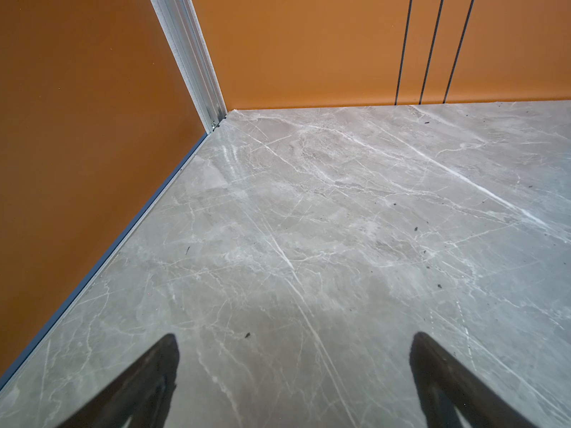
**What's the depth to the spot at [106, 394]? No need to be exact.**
Somewhere near 7 cm.

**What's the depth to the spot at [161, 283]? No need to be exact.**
Somewhere near 23 cm.

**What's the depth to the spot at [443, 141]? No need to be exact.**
Somewhere near 29 cm.

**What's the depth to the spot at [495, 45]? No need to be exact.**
Somewhere near 31 cm.

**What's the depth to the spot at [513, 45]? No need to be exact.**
Somewhere near 30 cm.

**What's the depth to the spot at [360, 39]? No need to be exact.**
Somewhere near 35 cm.

